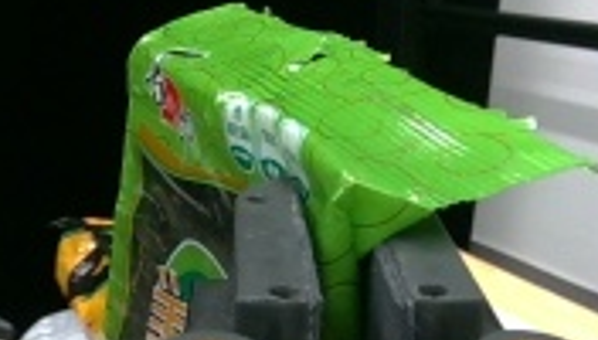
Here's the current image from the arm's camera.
Tell me how far into the scene point (93, 49) sits, measured from the camera. Measure in m. Answer in JSON. -> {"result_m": 1.30}
Distance from camera: which is greater, point (450, 56) or point (253, 297)? Answer in JSON. -> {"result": "point (450, 56)"}
Guess how far point (579, 181) is from the lens. Measure in m. Answer in JSON. -> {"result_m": 1.60}
How far from the camera would you say point (440, 283) is? Measure in m. Answer in JSON. -> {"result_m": 0.08}
